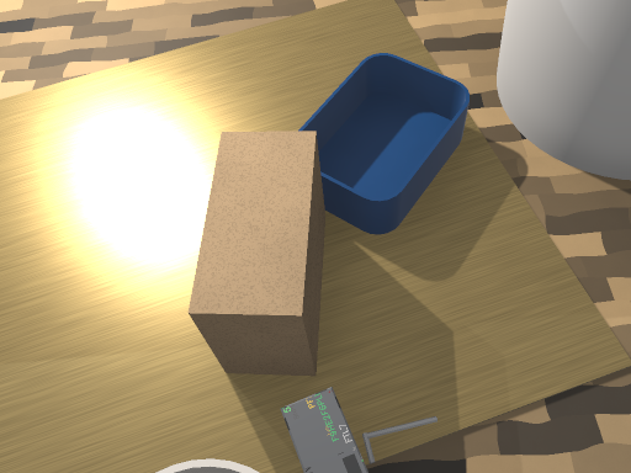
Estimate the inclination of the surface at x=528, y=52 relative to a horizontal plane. 87 degrees
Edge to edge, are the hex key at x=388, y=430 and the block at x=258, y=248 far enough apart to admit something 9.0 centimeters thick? no
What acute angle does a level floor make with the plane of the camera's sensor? 32 degrees
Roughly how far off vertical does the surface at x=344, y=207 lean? 0 degrees
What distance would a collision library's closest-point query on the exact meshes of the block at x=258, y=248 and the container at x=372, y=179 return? 0.4 centimeters
